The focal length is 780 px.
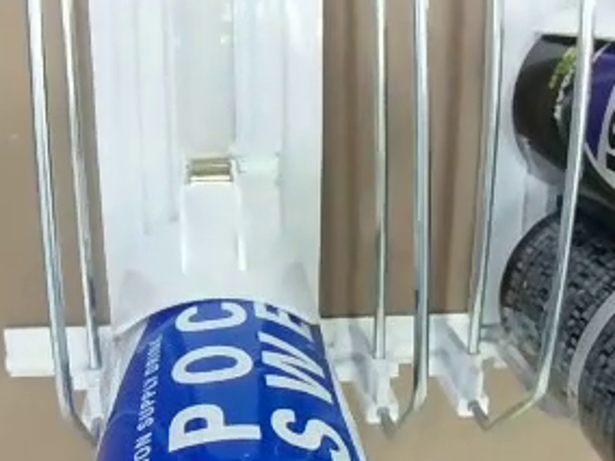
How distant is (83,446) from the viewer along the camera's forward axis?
25.4 cm

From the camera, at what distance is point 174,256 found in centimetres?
22.8

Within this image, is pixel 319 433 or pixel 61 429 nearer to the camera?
pixel 319 433

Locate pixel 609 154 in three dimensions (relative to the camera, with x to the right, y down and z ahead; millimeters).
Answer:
(67, -18, 165)

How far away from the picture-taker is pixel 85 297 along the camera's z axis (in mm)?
229

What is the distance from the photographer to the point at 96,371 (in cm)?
23.9

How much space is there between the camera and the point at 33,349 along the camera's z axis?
0.24 metres

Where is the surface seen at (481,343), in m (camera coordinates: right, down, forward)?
(0.058, 0.036, 0.250)

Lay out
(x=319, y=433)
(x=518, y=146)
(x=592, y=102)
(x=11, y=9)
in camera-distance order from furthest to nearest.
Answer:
(x=518, y=146)
(x=11, y=9)
(x=592, y=102)
(x=319, y=433)

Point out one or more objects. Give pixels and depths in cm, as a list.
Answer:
- blue can (237, 455): 11.2 cm
- dispenser (161, 78): 21.8 cm

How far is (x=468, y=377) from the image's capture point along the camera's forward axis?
0.24 m

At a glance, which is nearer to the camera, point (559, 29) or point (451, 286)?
point (559, 29)

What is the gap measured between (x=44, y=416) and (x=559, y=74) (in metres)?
0.19

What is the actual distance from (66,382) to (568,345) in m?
0.15

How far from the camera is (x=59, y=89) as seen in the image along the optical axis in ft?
0.71

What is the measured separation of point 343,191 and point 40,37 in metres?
0.10

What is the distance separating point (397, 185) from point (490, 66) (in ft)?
0.15

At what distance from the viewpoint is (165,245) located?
228 mm
